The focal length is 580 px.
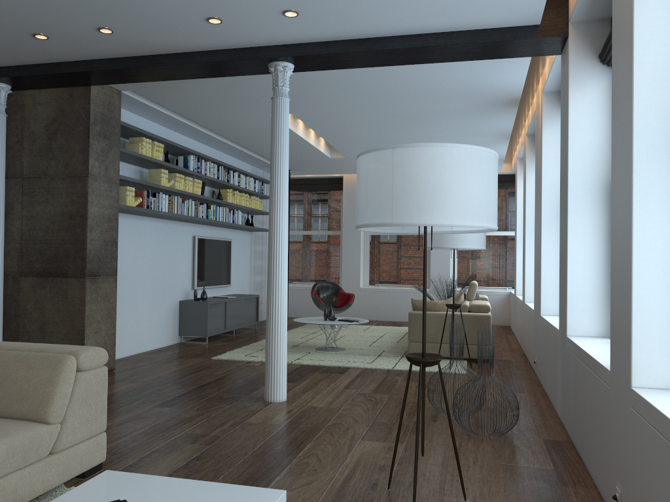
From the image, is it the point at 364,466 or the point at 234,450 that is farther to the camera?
the point at 234,450

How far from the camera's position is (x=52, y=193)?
583cm

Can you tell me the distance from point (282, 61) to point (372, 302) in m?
7.55

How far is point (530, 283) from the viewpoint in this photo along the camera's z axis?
7.97 meters

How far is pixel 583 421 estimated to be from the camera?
11.6ft

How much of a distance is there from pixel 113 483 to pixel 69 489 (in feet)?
1.73

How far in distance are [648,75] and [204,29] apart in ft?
10.7

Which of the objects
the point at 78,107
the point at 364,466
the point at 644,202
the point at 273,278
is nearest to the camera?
the point at 644,202

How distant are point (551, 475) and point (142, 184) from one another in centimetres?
524

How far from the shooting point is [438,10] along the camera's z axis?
13.6ft

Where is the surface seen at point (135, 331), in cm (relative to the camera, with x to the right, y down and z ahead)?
(-250, 100, 725)

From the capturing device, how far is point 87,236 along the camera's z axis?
573cm

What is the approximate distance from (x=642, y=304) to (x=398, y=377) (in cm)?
379

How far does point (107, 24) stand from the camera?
447 cm

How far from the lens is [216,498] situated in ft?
8.04

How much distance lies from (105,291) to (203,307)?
231 cm

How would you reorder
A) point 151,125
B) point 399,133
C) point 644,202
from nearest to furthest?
point 644,202 < point 151,125 < point 399,133

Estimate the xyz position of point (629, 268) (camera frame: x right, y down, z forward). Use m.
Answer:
(1.28, 0.08, 2.52)

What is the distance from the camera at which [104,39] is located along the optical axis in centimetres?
478

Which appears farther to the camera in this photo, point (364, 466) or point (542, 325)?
point (542, 325)

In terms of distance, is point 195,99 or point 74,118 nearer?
point 74,118

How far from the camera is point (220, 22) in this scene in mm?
4375

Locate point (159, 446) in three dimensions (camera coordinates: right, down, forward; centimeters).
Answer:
(-112, 125, 370)
